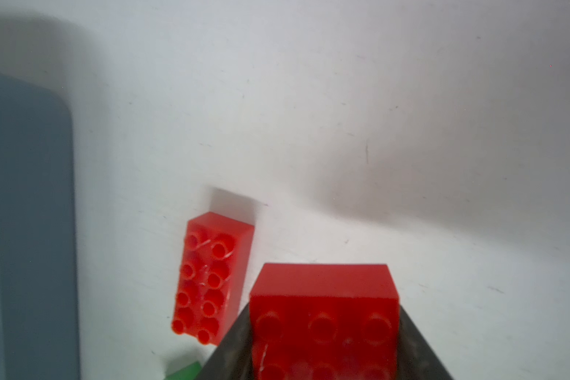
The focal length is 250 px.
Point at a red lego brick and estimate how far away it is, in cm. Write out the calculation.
Position in the image: (323, 311)
Endpoints: (252, 326), (398, 327)
Apparent size = sqrt((398 - 252)**2 + (327 - 326)**2) = 146 px
Real size ~ 4.2 cm
Distance = focal length * real size / apparent size = 250 * 4.2 / 146 = 7.2 cm
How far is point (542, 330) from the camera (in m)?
0.128
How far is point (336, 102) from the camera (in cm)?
13.2
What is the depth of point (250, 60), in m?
0.136
